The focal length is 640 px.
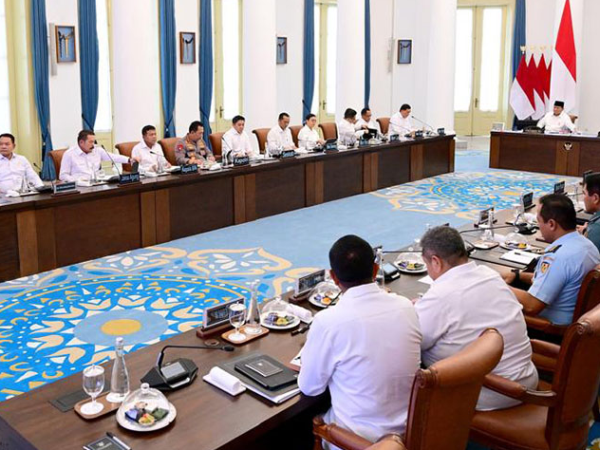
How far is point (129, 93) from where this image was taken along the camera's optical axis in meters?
8.36

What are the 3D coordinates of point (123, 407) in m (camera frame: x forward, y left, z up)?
(2.22, 0.62, -0.63)

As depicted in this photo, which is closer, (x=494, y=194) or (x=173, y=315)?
(x=173, y=315)

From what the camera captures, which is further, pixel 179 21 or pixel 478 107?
pixel 478 107

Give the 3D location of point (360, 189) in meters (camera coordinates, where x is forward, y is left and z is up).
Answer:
(9.55, -0.85, 0.54)

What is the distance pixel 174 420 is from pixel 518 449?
1.34 metres

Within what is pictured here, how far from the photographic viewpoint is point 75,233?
5843mm

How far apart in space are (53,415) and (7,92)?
341 inches

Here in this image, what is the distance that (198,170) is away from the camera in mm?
7124

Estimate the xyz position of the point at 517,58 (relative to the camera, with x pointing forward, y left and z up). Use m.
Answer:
(15.13, -4.94, 3.87)

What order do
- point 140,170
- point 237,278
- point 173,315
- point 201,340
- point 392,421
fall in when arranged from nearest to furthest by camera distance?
point 392,421, point 201,340, point 173,315, point 237,278, point 140,170

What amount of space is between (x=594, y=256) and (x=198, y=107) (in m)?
9.50

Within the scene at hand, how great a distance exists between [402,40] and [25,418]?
14.8 m

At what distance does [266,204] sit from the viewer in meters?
7.92

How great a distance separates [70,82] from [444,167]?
6.55 metres

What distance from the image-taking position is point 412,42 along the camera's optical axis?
1570cm

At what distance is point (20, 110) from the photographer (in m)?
9.66

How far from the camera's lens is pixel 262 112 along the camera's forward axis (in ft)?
34.0

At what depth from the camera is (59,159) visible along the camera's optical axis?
7.36 meters

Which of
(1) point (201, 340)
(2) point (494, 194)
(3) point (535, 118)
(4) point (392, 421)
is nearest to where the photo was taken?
(4) point (392, 421)

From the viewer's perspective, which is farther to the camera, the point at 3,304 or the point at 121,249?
the point at 121,249

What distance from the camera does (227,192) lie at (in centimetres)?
734

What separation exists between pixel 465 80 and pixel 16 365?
558 inches
